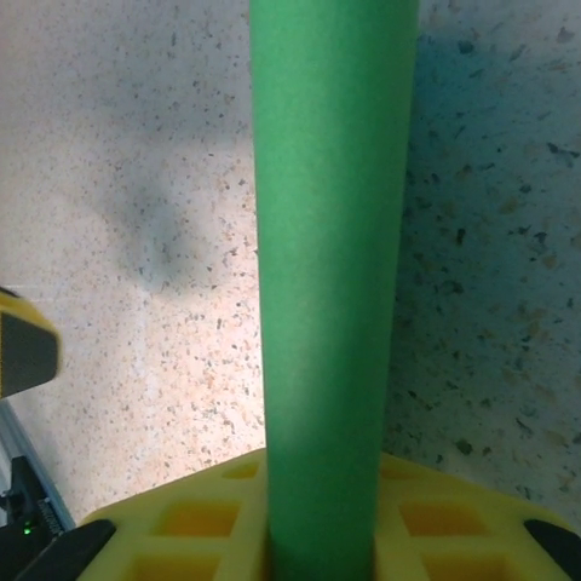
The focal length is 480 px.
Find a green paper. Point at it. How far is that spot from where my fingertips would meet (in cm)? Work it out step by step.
Where the fingertips would meet: at (316, 471), depth ≈ 9.3 cm
Green paper: at (333, 61), depth ≈ 4.6 cm
Forward = object depth - fingertip depth = 4.6 - 9.3 = -4.7 cm
Right of the fingertips ≈ 0.1 cm
Down from the fingertips ≈ -5.7 cm
Total distance = sqrt(forward^2 + right^2 + down^2) = sqrt((-4.7)^2 + 0.1^2 + (-5.7)^2) = 7.4 cm
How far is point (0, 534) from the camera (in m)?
0.340
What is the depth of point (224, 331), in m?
0.180
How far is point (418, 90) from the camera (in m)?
0.115
